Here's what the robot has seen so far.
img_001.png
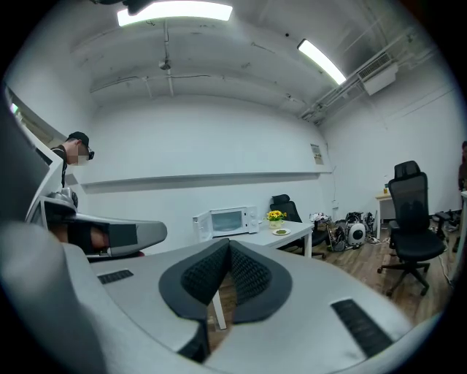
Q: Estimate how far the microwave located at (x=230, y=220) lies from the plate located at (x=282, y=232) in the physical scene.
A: Approx. 0.49 m
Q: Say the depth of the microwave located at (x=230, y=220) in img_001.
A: Approx. 1.04 m
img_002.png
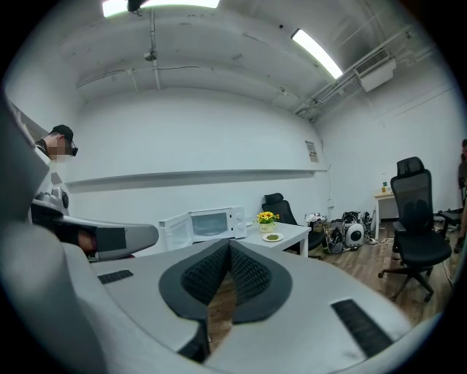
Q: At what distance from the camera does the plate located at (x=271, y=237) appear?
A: Approx. 0.74 m
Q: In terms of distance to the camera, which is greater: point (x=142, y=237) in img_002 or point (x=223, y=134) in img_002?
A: Point (x=223, y=134) in img_002
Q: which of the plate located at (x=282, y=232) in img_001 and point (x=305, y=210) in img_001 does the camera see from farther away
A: Point (x=305, y=210) in img_001
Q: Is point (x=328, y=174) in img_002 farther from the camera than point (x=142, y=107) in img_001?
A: Yes
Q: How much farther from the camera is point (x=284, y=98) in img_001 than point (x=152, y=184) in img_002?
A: 0.66 m
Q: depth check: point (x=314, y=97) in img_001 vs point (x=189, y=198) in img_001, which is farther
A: Point (x=314, y=97) in img_001
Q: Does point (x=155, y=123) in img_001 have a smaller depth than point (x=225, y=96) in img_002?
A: Yes
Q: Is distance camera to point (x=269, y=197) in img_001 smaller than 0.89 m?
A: No
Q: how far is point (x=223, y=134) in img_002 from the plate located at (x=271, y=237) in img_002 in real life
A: Approx. 1.52 m
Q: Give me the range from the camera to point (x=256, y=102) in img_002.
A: Approx. 2.02 m
